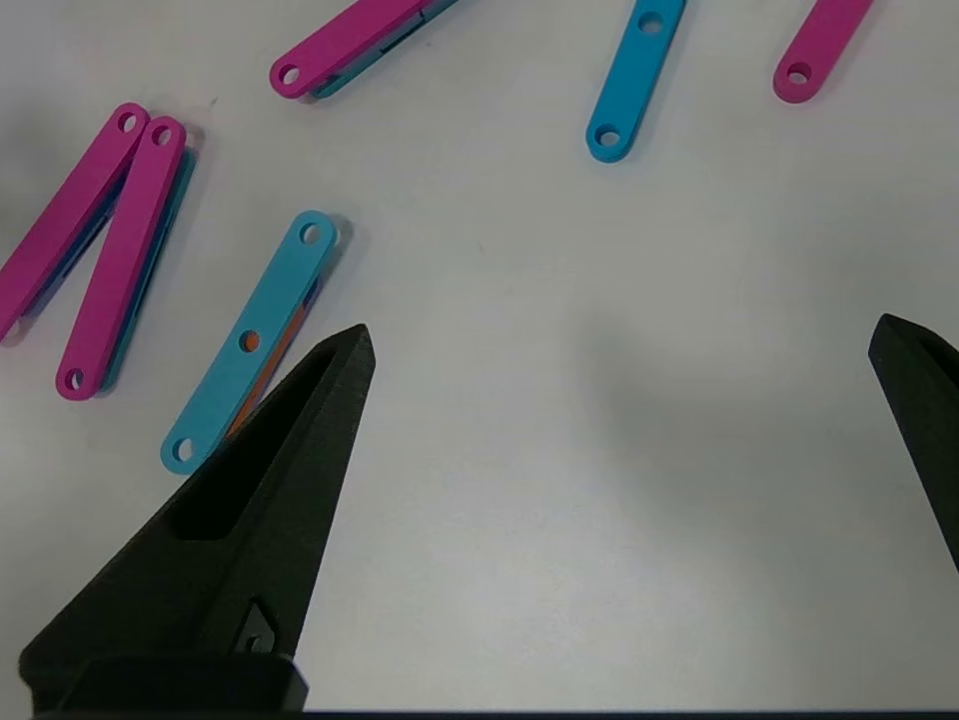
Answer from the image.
Need the long blue holed strip at <272, 316>'s length. Answer in centimetres. Round it. Number only.
12
Quick check: the long blue holed strip at <272, 316> wider than 4 centimeters? Yes or no?
no
